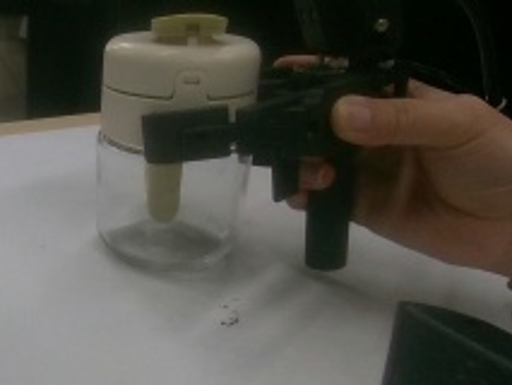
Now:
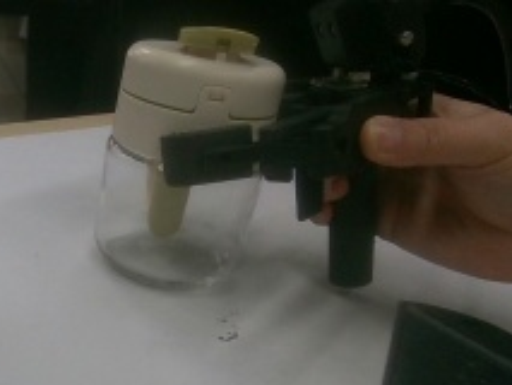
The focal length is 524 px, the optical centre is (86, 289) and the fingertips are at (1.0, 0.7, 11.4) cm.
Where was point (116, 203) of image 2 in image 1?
[113, 194]
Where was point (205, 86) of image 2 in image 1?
[180, 71]
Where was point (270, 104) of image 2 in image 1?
[245, 83]
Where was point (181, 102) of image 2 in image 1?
[159, 90]
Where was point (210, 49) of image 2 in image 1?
[181, 35]
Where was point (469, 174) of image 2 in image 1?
[438, 156]
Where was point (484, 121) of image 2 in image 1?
[453, 103]
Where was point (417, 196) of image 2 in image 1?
[394, 184]
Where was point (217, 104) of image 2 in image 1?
[193, 87]
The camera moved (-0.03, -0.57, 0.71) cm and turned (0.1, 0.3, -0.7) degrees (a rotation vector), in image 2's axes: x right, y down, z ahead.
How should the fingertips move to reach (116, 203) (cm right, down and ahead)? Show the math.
In image 1: (113, 194)
Lens distortion: small
Corrected for the turn = (113, 194) rotated by (-0.1, -0.3, 0.7) degrees = (111, 195)
Shift in y = 195 - 203 = -8 px, too small to triangulate
Depth ≈ 27.3 cm
Right of the camera = (x - centre x) · depth / focal length = (116 - 86) · 27.3 / 524 = 1.6 cm
Down from the camera = (y - centre y) · depth / focal length = (203 - 289) · 27.3 / 524 = -4.5 cm
From the fingertips = (right, down, depth) - fingertips = (1.6, -4.5, 27.3) - (1.0, 0.7, 11.4) = (0.6, -5.2, 15.9) cm
Is that point where the fingertips would close? no
